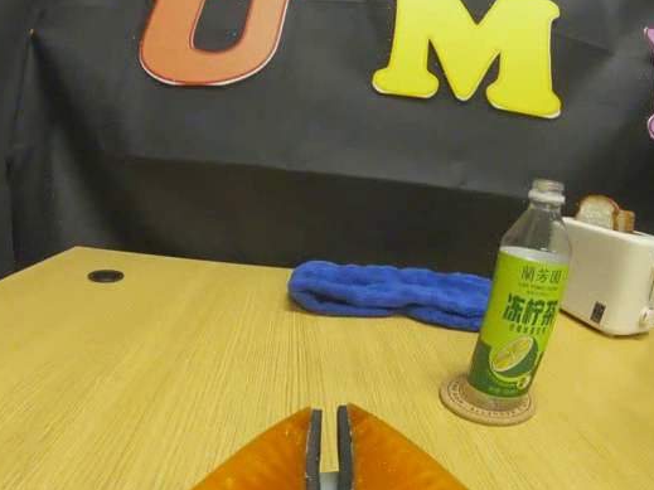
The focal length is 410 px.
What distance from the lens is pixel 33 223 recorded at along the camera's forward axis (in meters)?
0.651

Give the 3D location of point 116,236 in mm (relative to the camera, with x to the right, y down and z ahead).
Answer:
(-391, -20, 676)

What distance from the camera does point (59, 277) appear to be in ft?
1.604

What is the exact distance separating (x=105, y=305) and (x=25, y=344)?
13.5 centimetres

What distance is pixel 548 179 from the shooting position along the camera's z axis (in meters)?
0.611

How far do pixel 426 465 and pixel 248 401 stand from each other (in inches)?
8.54

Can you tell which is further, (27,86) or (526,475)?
(27,86)

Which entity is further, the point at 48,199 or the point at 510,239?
the point at 48,199

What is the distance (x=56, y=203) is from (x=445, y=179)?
0.721 m

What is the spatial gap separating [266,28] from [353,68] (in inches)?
7.25

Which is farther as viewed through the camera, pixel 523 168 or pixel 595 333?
pixel 523 168

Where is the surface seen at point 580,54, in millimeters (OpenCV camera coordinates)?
(479, -410, 569)

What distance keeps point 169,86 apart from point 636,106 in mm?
879

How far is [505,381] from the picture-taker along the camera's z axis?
0.283m

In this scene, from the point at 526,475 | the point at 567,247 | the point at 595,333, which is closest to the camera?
the point at 526,475

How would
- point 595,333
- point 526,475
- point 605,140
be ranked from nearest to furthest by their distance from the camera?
point 526,475 → point 595,333 → point 605,140

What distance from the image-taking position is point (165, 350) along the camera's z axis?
0.344 m

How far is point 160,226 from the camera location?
2.172ft

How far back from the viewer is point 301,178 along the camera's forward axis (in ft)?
2.072

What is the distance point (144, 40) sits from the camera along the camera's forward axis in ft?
2.032

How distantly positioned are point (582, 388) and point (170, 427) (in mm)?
371

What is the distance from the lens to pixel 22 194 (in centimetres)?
63.1

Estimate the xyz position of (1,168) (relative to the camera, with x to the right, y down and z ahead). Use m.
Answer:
(-0.644, -0.176, 0.592)
